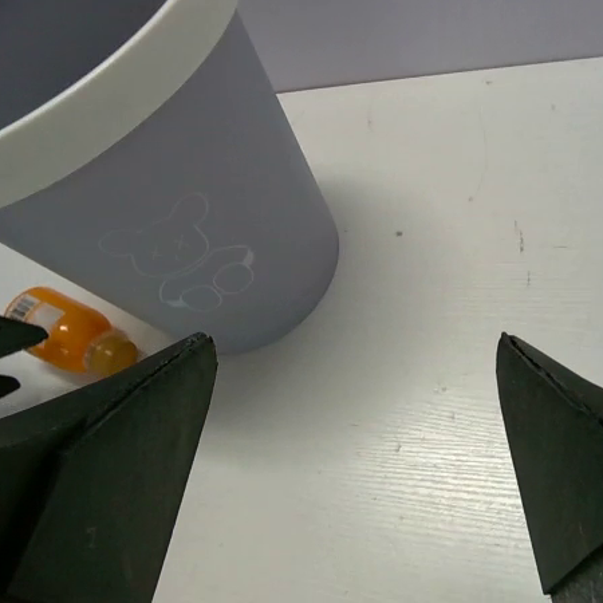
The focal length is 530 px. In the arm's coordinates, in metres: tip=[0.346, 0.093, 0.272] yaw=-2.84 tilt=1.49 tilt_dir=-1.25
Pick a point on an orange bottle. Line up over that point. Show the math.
Orange bottle: pixel (83, 345)
Where the gripper would land: (478, 517)
Error right in the picture ≈ -0.335 m
Error up in the picture ≈ 0.153 m
Picture right, in the arm's axes = (cos(yaw), sin(yaw)) = (cos(-2.84), sin(-2.84)) = (-0.955, -0.297)
Picture up, in the arm's axes = (-sin(yaw), cos(yaw)) = (0.297, -0.955)
Move = error right × picture right + error up × picture up = -0.335 × (-0.955, -0.297) + 0.153 × (0.297, -0.955) = (0.365, -0.047) m
Goal = tip + move = (0.346, 0.093) + (0.365, -0.047) = (0.711, 0.046) m
Length of the move = √(0.365² + (-0.047)²) = 0.368 m
Already lined up (within 0.02 m)? 0.368 ≥ 0.02, so no
